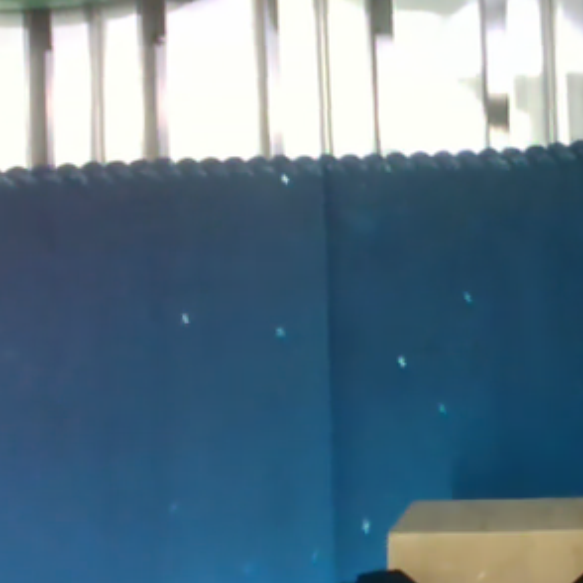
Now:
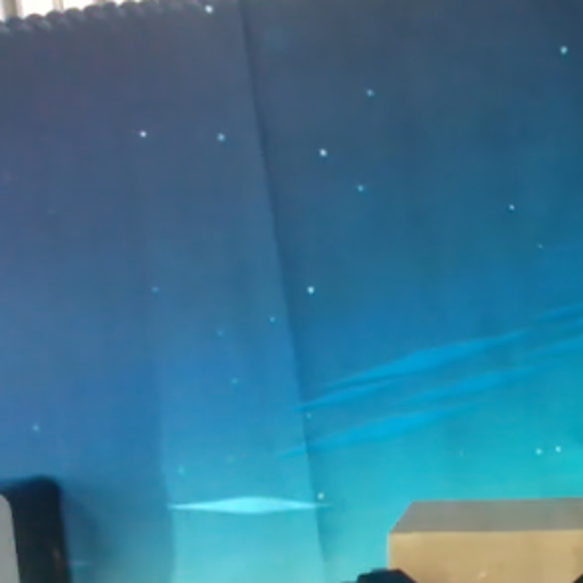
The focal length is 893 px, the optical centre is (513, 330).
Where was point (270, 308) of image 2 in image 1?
[321, 548]
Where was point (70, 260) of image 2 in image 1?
[78, 468]
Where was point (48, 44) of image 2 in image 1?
[88, 197]
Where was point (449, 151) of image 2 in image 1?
[559, 374]
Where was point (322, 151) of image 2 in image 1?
[405, 361]
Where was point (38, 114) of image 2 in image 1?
[61, 284]
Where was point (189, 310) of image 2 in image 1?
[220, 542]
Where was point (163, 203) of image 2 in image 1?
[203, 407]
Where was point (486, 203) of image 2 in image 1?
out of view
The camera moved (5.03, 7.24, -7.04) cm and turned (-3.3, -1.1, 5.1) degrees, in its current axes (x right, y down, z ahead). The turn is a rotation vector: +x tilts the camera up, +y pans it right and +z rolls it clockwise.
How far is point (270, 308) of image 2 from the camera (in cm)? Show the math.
In image 1: (321, 548)
Lens distortion: small
With the camera's turn undone = (321, 548) rotated by (3.3, 1.1, -5.1) degrees = (359, 509)
Shift in y = 509 - 308 = 201 px
Pixels from centre = 509 - 330 = 179 px
Depth = (focal length * move down - pixels from centre * move ahead) / shift = (893 * 7.24 - 179 * (-7.04)) / 201 = (6465.32 - (-1260.16)) / 201 = 7725.48 / 201 = 38.4 cm
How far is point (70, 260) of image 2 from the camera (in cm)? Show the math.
In image 1: (78, 468)
Lens distortion: small
With the camera's turn undone = (78, 468) rotated by (3.3, 1.1, -5.1) degrees = (114, 451)
Shift in y = 451 - 260 = 191 px
Pixels from centre = 451 - 330 = 121 px
Depth = (focal length * move down - pixels from centre * move ahead) / shift = (893 * 7.24 - 121 * (-7.04)) / 191 = (6465.32 - (-851.84)) / 191 = 7317.16 / 191 = 38.3 cm
